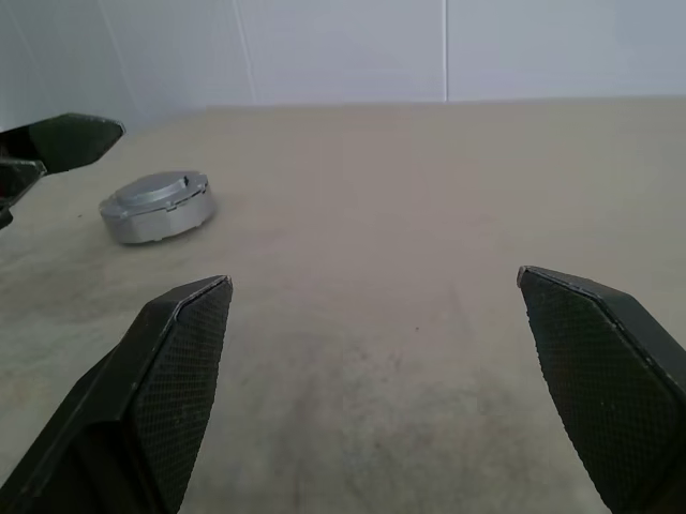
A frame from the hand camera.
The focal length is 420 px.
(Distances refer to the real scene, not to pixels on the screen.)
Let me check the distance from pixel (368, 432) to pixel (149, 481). 12.2 cm
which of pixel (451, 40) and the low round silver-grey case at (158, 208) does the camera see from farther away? Pixel (451, 40)
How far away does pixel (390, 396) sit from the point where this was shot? 18.4 cm
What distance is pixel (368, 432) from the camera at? 17.1 cm
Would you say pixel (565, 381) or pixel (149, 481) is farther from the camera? Pixel (565, 381)
